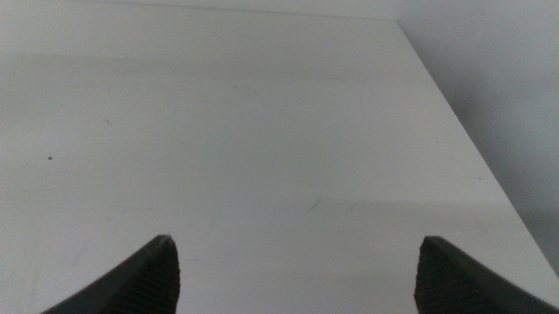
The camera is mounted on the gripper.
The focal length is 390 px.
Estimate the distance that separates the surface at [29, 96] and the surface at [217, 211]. Roughly 9.5 inches in a straight line.
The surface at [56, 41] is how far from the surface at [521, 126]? 23.0 inches or so.
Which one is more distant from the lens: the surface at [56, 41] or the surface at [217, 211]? It would be the surface at [56, 41].
